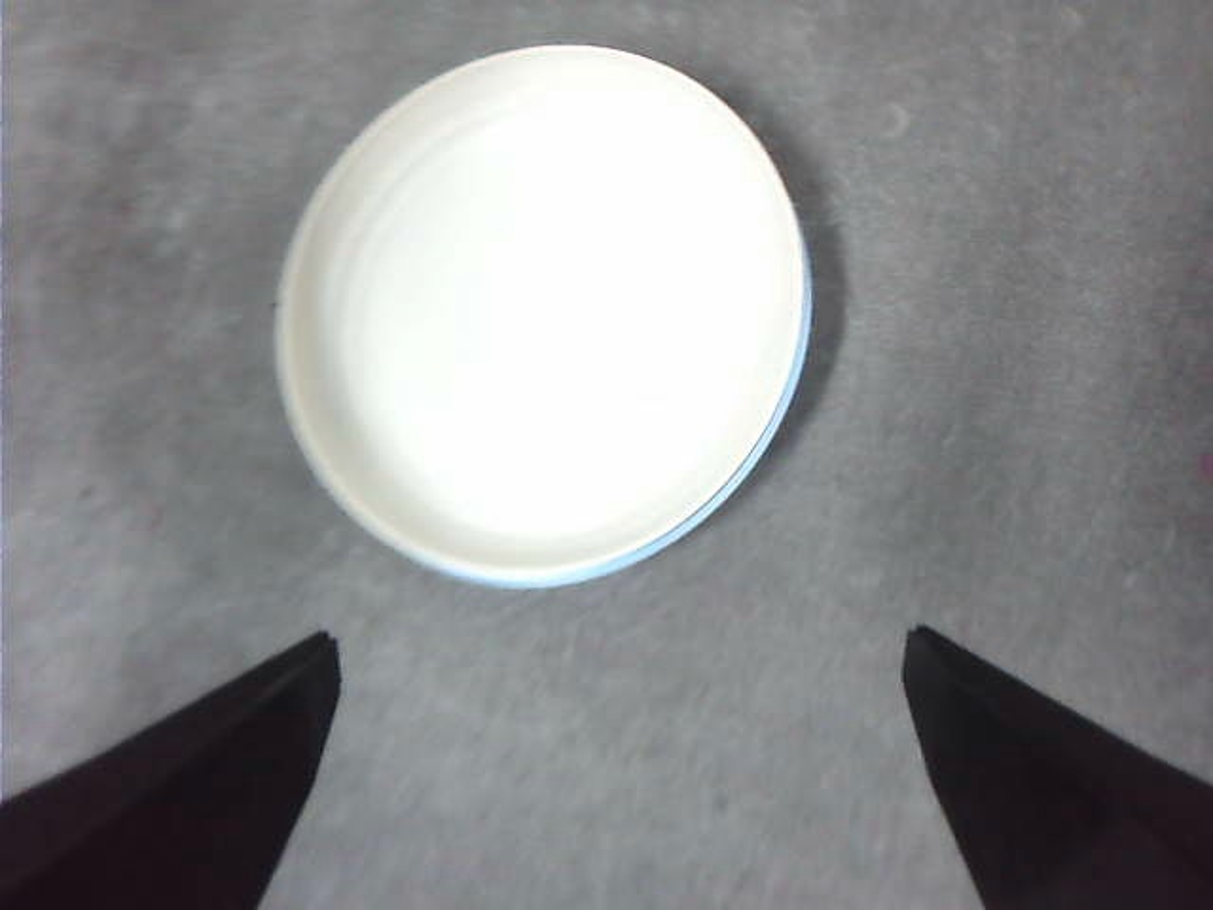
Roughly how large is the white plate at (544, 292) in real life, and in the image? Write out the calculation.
Actual size: about 20.7 cm
Edge pixels: (348, 511), (739, 119)
Size in pixels = sqrt((739 - 348)^2 + (511 - 119)^2) = 554 px
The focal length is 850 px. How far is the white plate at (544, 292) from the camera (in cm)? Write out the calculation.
Depth = focal length * actual size / size in pixels = 850 * 20.7 / 554 = 31.8 cm
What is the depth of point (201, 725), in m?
0.09
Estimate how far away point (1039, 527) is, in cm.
28.4
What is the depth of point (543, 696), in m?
0.32
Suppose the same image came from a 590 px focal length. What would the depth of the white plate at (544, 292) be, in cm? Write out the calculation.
Depth = focal length * actual size / size in pixels = 590 * 20.7 / 554 = 22.0 cm
